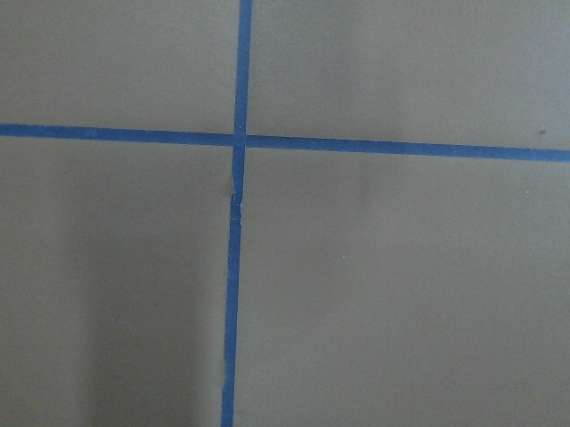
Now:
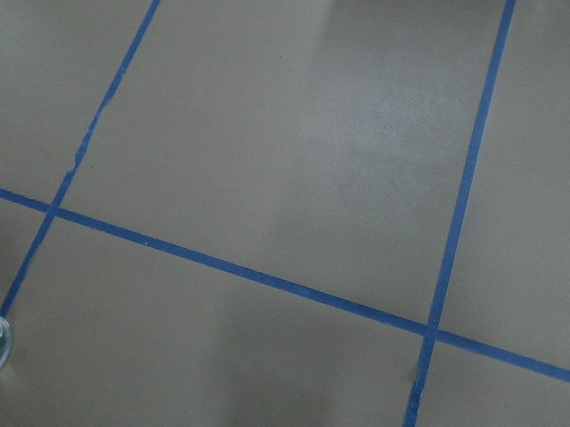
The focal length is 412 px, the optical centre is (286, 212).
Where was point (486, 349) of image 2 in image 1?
[298, 142]
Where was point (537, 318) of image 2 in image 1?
[344, 96]
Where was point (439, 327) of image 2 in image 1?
[247, 133]
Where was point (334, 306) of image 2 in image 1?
[129, 140]
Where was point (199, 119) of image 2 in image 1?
out of view
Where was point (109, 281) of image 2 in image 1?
out of view
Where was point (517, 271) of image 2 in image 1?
[318, 51]
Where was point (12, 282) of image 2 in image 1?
out of view
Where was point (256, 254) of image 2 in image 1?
[22, 106]
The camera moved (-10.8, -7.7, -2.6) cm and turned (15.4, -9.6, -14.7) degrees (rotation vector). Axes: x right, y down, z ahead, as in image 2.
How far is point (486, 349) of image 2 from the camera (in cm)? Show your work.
Same point in image 1: (298, 142)
Lens distortion: small
Corrected for the turn = (298, 142) rotated by (-15.4, 9.6, 14.7) degrees = (371, 267)
Disparity in x = 371 - 486 = -115 px
Pixels from centre = 371 - 286 = 85 px
Depth = (focal length · move right - pixels from centre · move ahead) / disparity = (412 · (-10.8) - 85 · (-2.6)) / (-115) = (-4449.6 - (-221)) / (-115) = -4228.6 / (-115) = 36.8 cm
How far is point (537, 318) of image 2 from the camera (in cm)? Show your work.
Same point in image 1: (344, 96)
Lens distortion: small
Corrected for the turn = (344, 96) rotated by (-15.4, 9.6, 14.7) degrees = (427, 234)
Disparity in x = 427 - 537 = -110 px
Pixels from centre = 427 - 286 = 141 px
Depth = (focal length · move right - pixels from centre · move ahead) / disparity = (412 · (-10.8) - 141 · (-2.6)) / (-110) = (-4449.6 - (-366.6)) / (-110) = -4083 / (-110) = 37.1 cm
